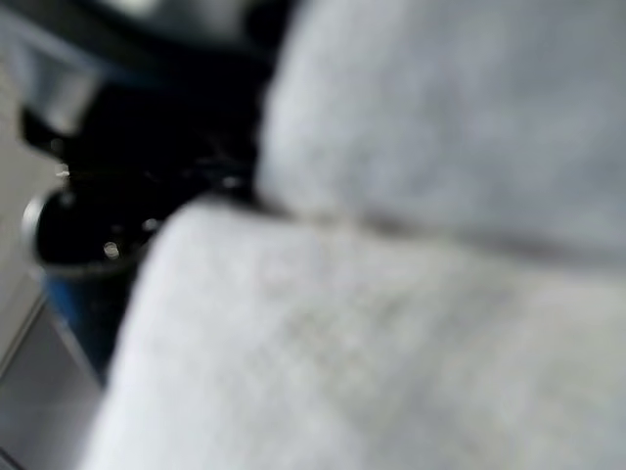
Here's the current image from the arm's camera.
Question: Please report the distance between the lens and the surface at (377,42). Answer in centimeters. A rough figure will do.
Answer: Maybe 5cm.

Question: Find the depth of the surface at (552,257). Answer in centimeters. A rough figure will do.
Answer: The depth is 5cm.

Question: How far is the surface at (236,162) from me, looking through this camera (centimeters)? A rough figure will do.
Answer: Estimated at 6cm.

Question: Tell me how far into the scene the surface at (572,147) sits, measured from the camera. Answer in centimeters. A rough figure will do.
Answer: Maybe 5cm.

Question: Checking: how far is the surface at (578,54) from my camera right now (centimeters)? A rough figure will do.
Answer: The depth is 5cm.

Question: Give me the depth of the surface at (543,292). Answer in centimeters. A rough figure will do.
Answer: Its depth is about 5cm.

